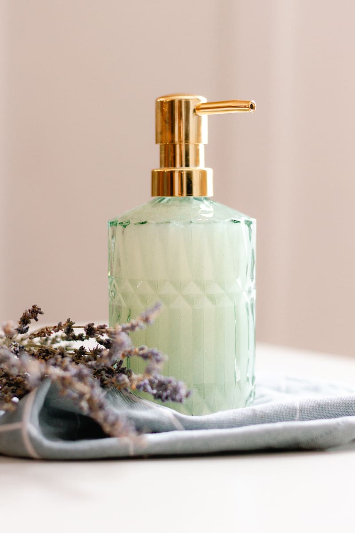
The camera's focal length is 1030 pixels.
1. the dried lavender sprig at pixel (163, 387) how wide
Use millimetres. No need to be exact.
11 millimetres
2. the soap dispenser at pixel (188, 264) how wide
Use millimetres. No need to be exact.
81 millimetres
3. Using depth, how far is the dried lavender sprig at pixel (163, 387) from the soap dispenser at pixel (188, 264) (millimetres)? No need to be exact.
87 millimetres
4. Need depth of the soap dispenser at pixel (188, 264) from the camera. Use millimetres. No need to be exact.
559 millimetres
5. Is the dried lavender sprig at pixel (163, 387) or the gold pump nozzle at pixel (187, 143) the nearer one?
The dried lavender sprig
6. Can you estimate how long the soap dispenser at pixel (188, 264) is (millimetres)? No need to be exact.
176 millimetres
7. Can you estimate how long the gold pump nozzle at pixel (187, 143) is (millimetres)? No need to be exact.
57 millimetres
